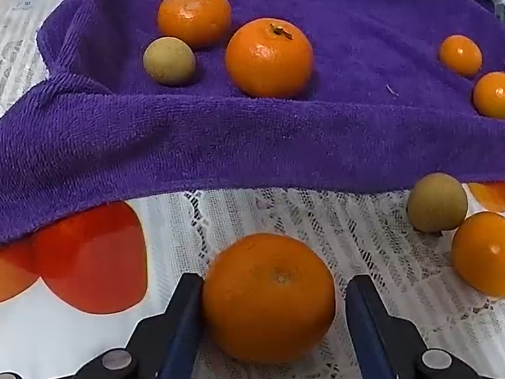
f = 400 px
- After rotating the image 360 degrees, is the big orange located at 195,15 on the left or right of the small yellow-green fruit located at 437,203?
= left
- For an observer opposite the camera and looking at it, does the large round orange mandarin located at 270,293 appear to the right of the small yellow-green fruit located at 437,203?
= yes
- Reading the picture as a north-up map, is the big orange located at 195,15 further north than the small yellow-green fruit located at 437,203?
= yes
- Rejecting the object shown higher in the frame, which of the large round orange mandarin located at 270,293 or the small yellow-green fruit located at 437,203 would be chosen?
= the large round orange mandarin
